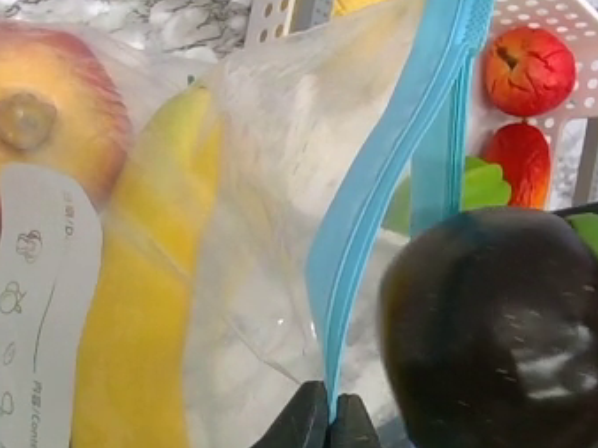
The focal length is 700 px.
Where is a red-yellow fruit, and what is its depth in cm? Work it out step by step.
Pixel: (526, 64)
Edge pixels: (529, 29), (529, 115)
Size in the image = 115 - 29 = 86 px
Real size ≈ 6.1 cm
Depth = focal length × real size / size in the image = 700 × 6.1 / 86 = 49.7 cm
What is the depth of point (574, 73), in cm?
51.7
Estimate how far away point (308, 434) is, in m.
0.112
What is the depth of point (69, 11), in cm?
33.0
